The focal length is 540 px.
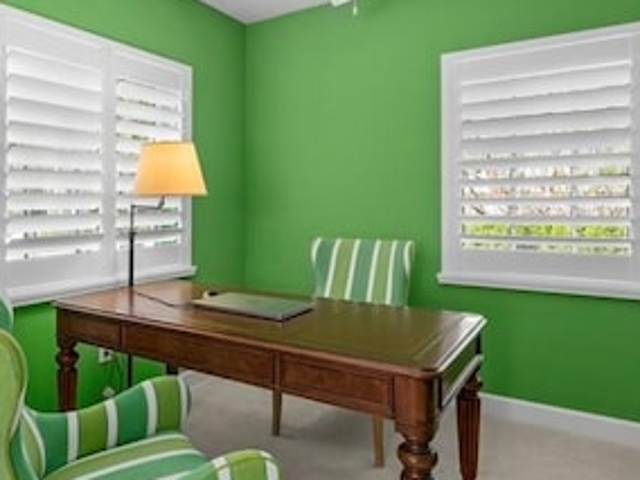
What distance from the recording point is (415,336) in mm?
1900

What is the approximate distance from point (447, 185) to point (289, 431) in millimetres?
1701

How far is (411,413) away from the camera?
156 cm

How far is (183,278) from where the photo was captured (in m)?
3.56

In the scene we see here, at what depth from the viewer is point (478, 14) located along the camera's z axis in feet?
10.8

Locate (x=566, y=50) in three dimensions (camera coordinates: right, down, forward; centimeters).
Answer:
(128, -104, 312)

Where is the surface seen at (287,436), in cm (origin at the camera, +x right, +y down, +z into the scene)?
(-21, 104, 298)

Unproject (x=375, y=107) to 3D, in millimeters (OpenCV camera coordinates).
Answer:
(320, -891, 3618)

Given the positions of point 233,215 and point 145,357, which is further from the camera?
point 233,215

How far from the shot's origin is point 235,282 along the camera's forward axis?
4.12 m

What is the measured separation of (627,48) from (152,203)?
8.93 feet

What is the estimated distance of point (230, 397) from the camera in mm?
3489

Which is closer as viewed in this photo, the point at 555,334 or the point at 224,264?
the point at 555,334

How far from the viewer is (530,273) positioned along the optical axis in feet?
10.9

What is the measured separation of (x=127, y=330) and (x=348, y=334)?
0.87 m

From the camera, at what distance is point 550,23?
316cm

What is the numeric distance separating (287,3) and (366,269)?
1922mm

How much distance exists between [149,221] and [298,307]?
1418 mm

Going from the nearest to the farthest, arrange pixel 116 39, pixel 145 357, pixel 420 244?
1. pixel 145 357
2. pixel 116 39
3. pixel 420 244

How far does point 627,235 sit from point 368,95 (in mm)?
1638

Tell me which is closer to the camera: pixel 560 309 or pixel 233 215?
pixel 560 309

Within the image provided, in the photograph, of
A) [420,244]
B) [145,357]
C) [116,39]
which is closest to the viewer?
[145,357]

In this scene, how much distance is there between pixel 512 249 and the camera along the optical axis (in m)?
3.33
